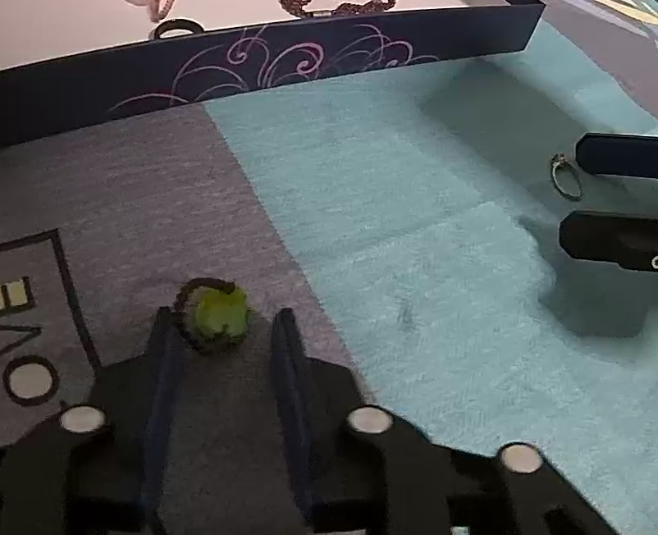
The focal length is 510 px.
Q1. Range to pixel <617, 179>? In inches, please.
A1. approx. 9 in

Q2. In terms of distance from the camera, does pixel <340, 440> exceed pixel <399, 297>? Yes or no?
A2. no

Q3. How far is pixel <491, 340> to pixel <340, 440>? In inches, please.
A3. approx. 3 in

Q4. For this image, determine the depth of pixel <360, 450>. In inches, please.
A4. approx. 3 in

